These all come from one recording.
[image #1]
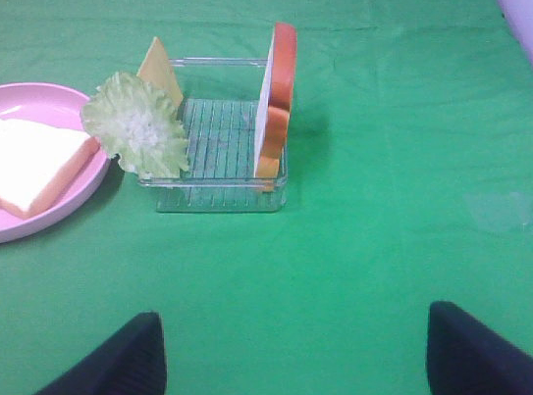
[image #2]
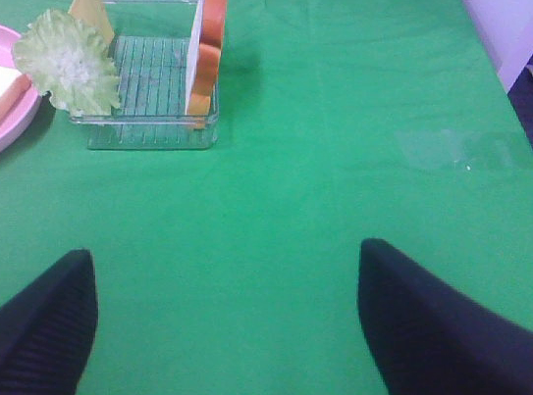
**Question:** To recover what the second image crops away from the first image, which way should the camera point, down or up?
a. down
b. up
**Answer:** b.

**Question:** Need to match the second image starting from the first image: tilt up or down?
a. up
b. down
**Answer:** b.

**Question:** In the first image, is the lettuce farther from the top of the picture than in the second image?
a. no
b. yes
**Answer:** b.

